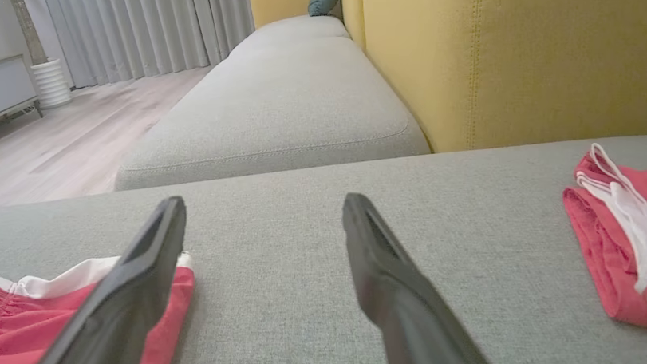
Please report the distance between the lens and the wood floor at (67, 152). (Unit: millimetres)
1860
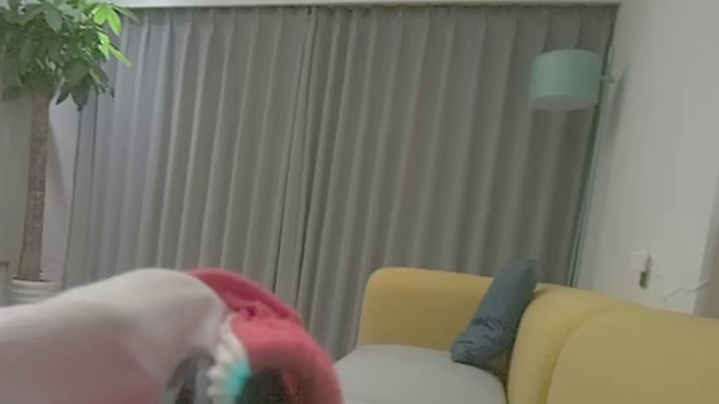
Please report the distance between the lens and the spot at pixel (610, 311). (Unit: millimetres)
1535
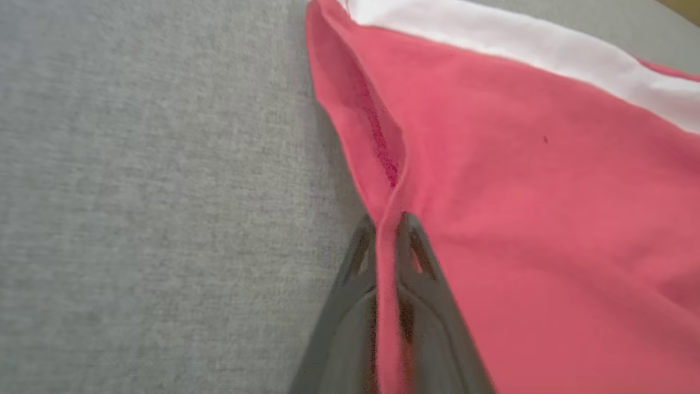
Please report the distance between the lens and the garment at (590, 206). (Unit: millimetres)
137
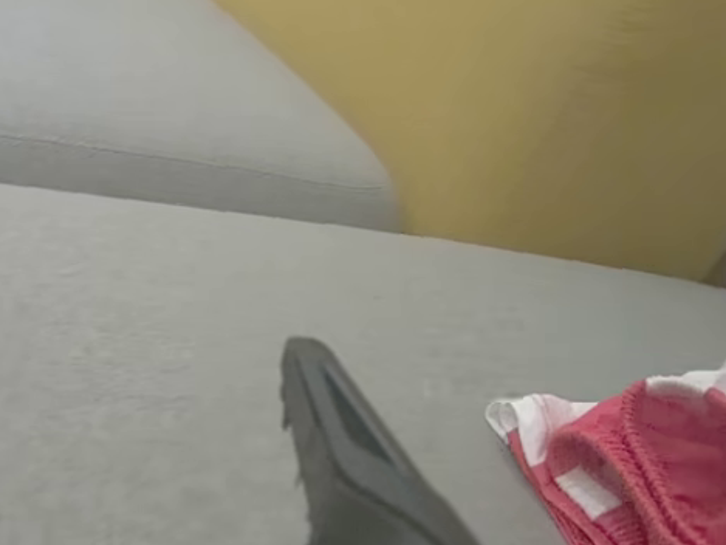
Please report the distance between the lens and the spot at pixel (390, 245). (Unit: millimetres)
488
